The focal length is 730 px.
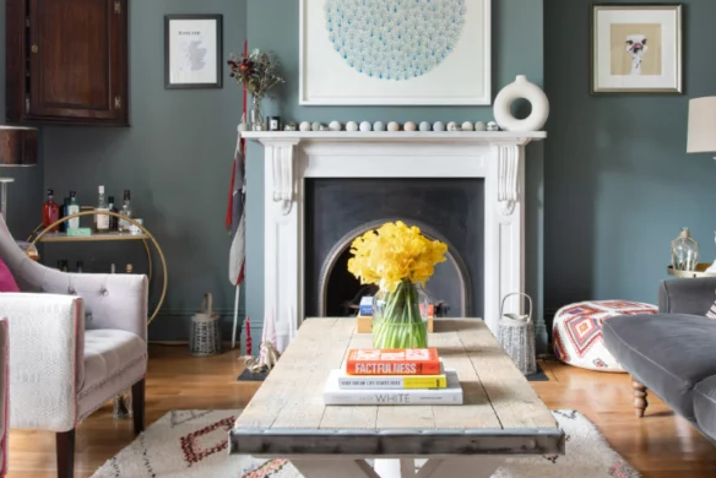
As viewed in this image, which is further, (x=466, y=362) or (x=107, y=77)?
(x=107, y=77)

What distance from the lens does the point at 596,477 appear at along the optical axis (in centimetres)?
248

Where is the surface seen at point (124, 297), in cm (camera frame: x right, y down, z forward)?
(-93, 23, 300)

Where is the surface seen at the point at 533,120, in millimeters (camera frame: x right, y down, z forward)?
(971, -653, 3912)

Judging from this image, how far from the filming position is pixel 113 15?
446 cm

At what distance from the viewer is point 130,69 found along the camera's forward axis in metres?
4.57

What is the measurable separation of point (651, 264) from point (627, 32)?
143 cm

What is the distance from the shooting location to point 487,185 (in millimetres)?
4040

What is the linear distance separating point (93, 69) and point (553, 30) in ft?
9.20

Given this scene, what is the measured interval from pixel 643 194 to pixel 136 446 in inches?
124

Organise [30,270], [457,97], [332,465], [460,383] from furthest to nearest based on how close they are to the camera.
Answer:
[457,97] → [30,270] → [460,383] → [332,465]

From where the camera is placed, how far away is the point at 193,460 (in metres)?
2.71

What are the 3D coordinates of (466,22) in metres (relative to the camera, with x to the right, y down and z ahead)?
(0.62, -1.23, 4.01)

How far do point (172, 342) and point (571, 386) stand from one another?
2.47 m

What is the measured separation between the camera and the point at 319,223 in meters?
4.19

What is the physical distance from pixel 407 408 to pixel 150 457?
145cm

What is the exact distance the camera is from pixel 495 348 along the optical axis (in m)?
2.26

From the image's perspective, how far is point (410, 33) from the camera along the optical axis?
4036mm

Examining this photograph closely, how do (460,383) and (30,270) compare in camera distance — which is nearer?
(460,383)

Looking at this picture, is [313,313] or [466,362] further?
[313,313]

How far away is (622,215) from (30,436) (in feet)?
10.9

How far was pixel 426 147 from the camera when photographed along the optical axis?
405 centimetres

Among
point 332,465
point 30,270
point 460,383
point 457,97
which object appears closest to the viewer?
point 332,465
